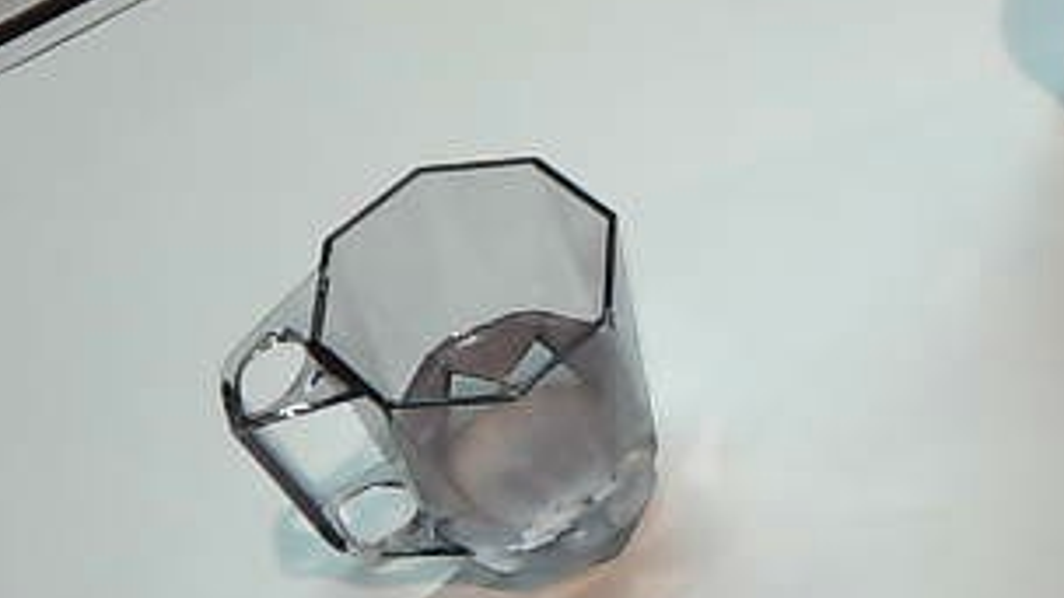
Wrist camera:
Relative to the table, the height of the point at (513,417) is 9.6cm.
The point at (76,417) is 0.0cm above the table.
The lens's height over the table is 40.0cm.
